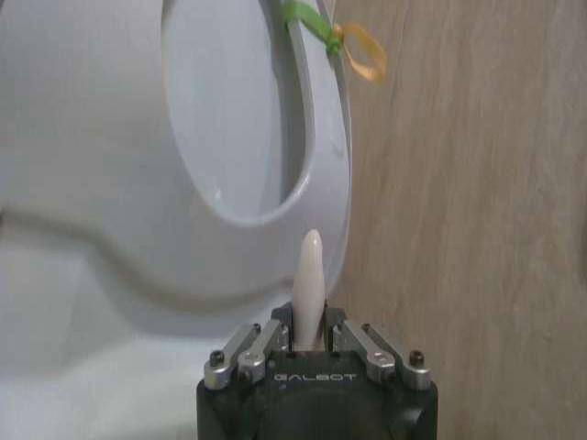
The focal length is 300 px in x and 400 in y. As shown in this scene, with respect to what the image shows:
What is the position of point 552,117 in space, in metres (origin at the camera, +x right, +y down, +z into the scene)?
(0.476, -0.142, 0.538)

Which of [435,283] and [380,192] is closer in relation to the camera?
[435,283]

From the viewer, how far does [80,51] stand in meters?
0.196

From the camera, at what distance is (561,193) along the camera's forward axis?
0.508 metres

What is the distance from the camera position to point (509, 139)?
1.895ft

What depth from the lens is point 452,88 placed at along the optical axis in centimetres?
67.4

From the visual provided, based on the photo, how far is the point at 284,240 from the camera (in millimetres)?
354

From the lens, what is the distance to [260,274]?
1.133 ft

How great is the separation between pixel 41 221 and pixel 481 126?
28.22 inches

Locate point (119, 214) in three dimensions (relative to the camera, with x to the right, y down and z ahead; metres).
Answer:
(-0.137, -0.004, 0.233)

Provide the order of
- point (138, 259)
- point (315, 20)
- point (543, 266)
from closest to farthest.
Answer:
1. point (138, 259)
2. point (315, 20)
3. point (543, 266)

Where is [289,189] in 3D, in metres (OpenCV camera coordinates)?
(-0.007, -0.035, 0.432)

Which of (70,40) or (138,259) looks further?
(138,259)

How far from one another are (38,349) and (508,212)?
68.6cm

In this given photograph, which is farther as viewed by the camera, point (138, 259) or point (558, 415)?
point (558, 415)

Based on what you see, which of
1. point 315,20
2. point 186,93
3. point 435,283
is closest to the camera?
point 186,93

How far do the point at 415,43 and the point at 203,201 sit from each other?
0.711m

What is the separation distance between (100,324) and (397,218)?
0.613 m

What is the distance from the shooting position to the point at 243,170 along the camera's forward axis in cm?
39.4

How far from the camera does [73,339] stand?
0.231 metres

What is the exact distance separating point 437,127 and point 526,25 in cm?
21.4

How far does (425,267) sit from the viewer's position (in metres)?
0.638

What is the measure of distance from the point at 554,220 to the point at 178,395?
2.031 feet
